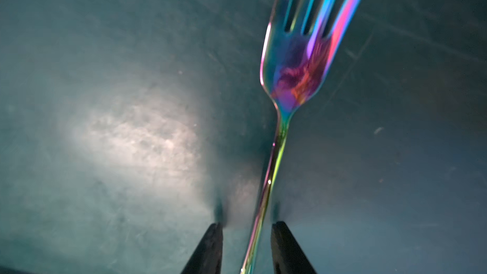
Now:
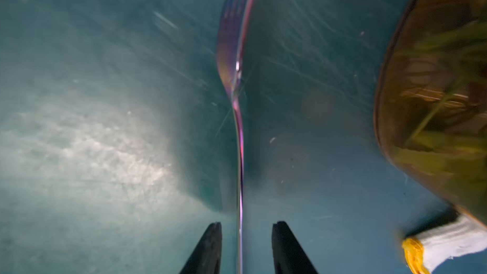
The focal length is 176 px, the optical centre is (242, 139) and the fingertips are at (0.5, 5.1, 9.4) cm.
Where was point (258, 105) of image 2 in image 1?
[367, 88]
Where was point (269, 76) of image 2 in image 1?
[387, 50]
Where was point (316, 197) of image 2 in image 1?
[420, 200]
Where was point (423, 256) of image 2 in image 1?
out of view
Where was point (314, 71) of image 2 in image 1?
[452, 37]
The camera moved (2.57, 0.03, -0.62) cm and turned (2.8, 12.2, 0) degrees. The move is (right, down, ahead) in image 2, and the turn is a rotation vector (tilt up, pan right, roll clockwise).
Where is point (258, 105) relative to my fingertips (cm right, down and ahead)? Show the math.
In image 1: (367, 88)
Lens distortion: small
Corrected for the turn = (367, 88) rotated by (-2.8, -12.2, 0) degrees = (316, 102)
Disparity in x = 316 - 258 = 58 px
Pixels from centre = 316 - 242 = 74 px
Depth = (focal length * move right - pixels from centre * move ahead) / disparity = (176 * 2.57 - 74 * (-0.62)) / 58 = (452.32 - (-45.88)) / 58 = 498.2 / 58 = 8.6 cm
Right of the camera ~ 0.8 cm
Down from the camera ~ -1.5 cm
From the fingertips = (right, down, depth) - fingertips = (0.8, -1.5, 8.6) - (0.5, 5.1, 9.4) = (0.3, -6.6, -0.8) cm
Between the fingers? no
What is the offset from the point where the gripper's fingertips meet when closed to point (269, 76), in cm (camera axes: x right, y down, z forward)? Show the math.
In image 1: (387, 50)
Lens distortion: small
Corrected for the turn = (387, 50) rotated by (-2.8, -12.2, 0) degrees = (331, 71)
Disparity in x = 331 - 269 = 62 px
Pixels from centre = 331 - 242 = 89 px
Depth = (focal length * move right - pixels from centre * move ahead) / disparity = (176 * 2.57 - 89 * (-0.62)) / 62 = (452.32 - (-55.18)) / 62 = 507.5 / 62 = 8.2 cm
Right of the camera ~ 1.2 cm
Down from the camera ~ -2.7 cm
From the fingertips = (right, down, depth) - fingertips = (1.2, -2.7, 8.2) - (0.5, 5.1, 9.4) = (0.7, -7.8, -1.2) cm
Between the fingers? no
